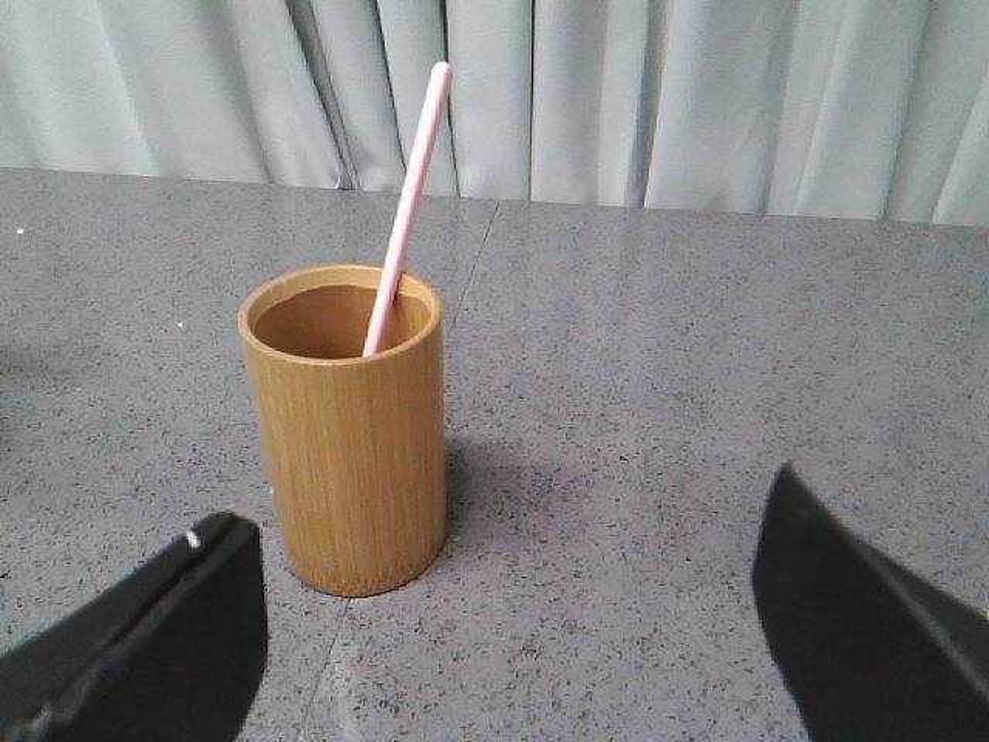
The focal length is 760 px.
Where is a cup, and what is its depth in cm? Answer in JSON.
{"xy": [351, 424], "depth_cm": 29.7}
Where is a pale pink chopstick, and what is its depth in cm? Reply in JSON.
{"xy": [438, 91], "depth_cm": 31.8}
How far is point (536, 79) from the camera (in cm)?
67.7
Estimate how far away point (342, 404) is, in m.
0.291
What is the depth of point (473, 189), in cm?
74.5
